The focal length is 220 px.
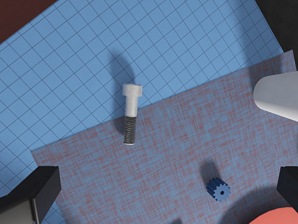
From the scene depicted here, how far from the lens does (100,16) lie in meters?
0.272

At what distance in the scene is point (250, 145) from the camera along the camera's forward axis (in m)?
0.346

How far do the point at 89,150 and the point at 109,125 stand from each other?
1.66 inches

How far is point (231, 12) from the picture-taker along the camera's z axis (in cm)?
30.9

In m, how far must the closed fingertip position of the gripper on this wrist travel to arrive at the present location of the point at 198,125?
0.232

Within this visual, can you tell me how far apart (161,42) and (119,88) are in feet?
0.271

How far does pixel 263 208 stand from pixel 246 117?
0.161 meters

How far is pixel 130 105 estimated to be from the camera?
0.901 ft

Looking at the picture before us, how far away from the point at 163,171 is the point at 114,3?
9.14 inches

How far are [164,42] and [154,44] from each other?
0.015 m

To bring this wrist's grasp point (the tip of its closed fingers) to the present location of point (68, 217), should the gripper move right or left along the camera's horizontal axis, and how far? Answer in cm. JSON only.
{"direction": "left", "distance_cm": 11.8}

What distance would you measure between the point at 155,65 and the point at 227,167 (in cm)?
19.2

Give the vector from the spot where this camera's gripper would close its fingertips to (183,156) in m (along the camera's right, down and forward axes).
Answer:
(0.042, 0.035, 0.225)

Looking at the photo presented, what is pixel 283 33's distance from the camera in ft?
2.305

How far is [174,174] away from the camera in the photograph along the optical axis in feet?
1.062

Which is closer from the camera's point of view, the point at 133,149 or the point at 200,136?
the point at 133,149

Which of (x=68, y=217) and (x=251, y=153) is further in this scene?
(x=251, y=153)

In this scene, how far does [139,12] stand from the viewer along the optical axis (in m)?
0.281

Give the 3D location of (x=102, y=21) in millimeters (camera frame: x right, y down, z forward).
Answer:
(-58, -112, 273)

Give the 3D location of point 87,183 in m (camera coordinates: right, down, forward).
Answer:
(-0.083, 0.095, 0.296)

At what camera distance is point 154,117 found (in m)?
0.305

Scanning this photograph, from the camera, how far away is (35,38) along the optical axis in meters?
0.259

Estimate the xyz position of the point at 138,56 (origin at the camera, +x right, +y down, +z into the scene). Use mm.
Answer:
(-13, -73, 289)

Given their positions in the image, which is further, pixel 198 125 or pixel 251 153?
pixel 251 153
